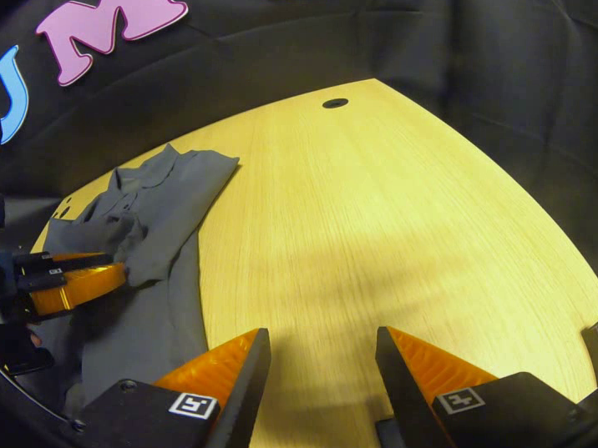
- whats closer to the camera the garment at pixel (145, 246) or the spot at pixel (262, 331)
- the spot at pixel (262, 331)
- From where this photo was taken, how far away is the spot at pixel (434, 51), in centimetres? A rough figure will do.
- about 44 centimetres
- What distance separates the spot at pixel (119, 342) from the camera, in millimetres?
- about 225 millimetres
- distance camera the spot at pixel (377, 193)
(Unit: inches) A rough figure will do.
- about 11 inches
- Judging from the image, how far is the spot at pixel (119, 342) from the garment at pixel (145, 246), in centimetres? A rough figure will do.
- about 14 centimetres
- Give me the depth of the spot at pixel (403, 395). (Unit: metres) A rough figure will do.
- about 0.08 metres
